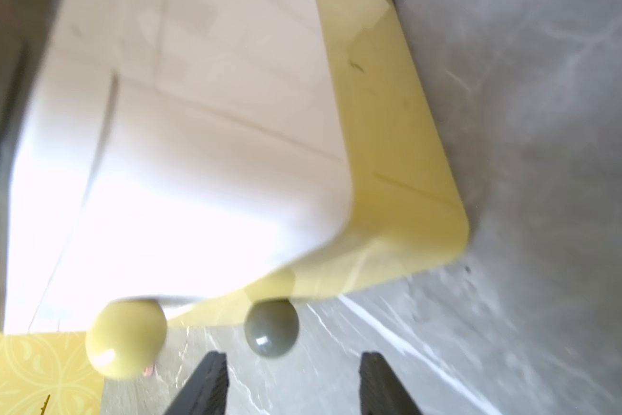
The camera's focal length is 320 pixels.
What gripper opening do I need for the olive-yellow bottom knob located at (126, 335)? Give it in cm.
About 2.9 cm, judging by the image.
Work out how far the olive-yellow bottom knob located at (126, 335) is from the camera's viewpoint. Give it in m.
About 0.120 m.
